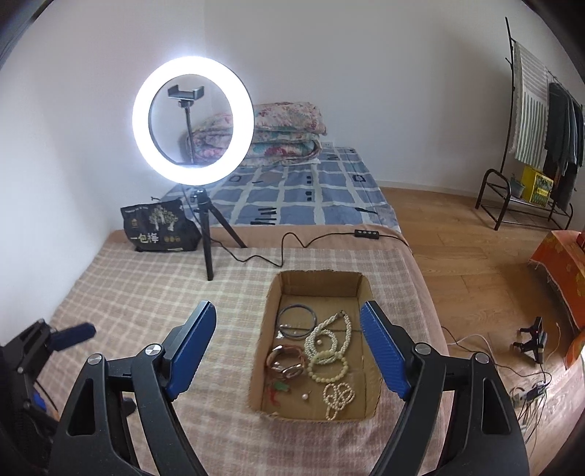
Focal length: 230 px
The camera sees point (440, 244) at a depth of 104.0 cm.
Of point (114, 135) and point (127, 353), the one sitting further away is point (114, 135).
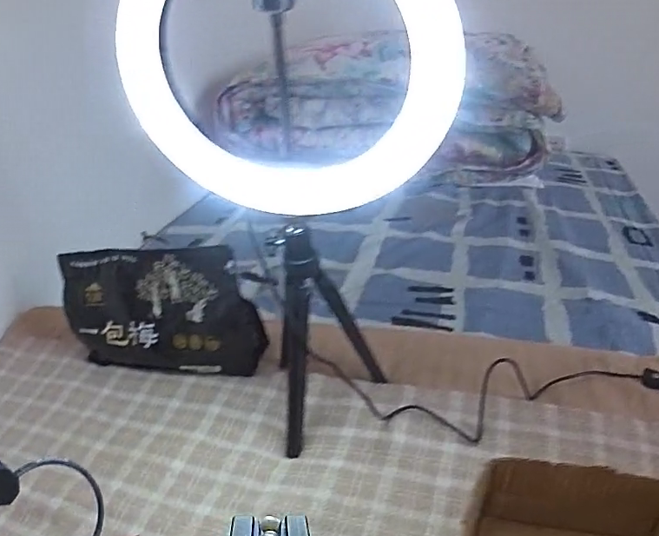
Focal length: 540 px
The camera sees point (601, 252) at a depth of 84.3 cm.
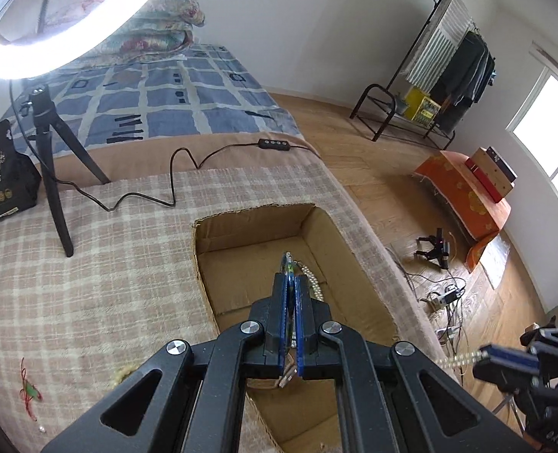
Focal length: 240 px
The camera sees point (257, 166) at a depth of 41.3 cm.
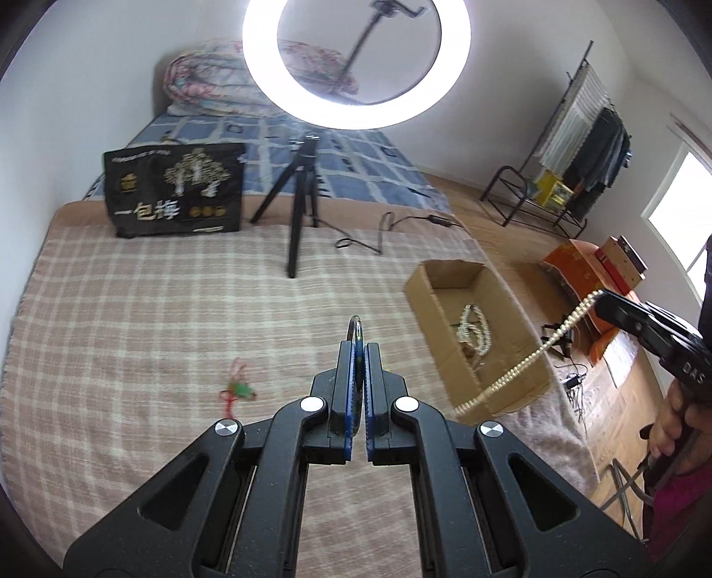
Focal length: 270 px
The camera sees point (455, 70) at a depth of 25.1 cm.
